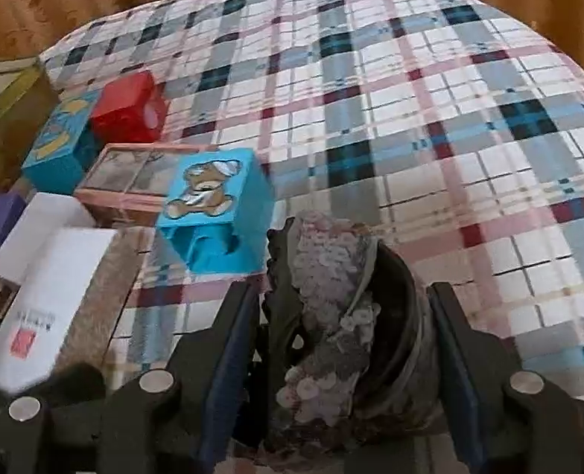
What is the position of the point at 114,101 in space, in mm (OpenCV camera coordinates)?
(-102, -73, 238)

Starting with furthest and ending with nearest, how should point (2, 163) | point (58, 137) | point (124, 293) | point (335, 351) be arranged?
point (2, 163)
point (58, 137)
point (124, 293)
point (335, 351)

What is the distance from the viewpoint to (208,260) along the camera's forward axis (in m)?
0.18

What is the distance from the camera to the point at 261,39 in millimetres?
297

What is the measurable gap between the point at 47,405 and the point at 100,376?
0.287 feet

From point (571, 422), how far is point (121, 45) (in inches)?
16.41

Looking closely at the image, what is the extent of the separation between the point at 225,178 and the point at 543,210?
0.385ft

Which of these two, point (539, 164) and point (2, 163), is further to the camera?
point (2, 163)

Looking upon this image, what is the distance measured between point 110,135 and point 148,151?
0.04 m

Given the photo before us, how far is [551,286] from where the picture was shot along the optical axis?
128 millimetres

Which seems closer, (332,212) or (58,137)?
(332,212)

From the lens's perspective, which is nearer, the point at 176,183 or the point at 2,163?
the point at 176,183

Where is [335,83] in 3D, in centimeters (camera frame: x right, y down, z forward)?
(2.3, -8.3, 23.9)

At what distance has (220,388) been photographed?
0.280ft

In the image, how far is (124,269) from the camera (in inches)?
7.13

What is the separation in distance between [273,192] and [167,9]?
0.936ft

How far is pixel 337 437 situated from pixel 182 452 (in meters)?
0.04

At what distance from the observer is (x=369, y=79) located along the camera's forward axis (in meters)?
0.23

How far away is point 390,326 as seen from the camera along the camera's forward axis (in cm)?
10.4

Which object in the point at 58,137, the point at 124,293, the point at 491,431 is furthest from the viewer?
the point at 58,137

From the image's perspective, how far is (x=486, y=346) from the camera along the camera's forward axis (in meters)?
0.09

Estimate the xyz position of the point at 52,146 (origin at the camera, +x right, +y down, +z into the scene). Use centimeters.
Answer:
(-13.4, -4.5, 22.5)

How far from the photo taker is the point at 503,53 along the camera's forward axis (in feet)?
0.69
